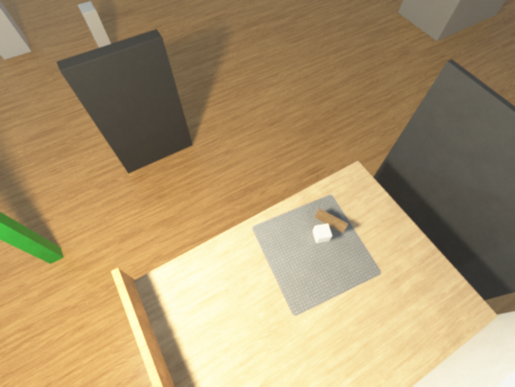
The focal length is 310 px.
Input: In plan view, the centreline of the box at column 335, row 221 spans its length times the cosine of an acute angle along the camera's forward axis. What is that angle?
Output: 59°
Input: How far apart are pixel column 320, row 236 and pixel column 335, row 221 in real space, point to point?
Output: 3.1 inches
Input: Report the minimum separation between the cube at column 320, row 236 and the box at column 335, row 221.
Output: 0.7 inches
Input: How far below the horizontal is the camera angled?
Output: 61°
